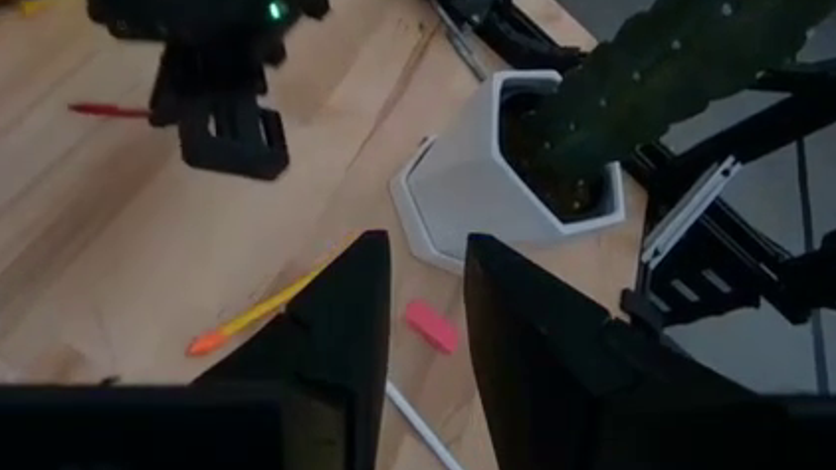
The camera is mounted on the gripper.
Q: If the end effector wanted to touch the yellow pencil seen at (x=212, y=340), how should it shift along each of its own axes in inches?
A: left 4.6, down 7.7, forward 9.9
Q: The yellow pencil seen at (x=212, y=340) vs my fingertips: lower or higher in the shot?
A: lower
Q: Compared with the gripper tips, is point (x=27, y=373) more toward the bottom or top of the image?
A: bottom
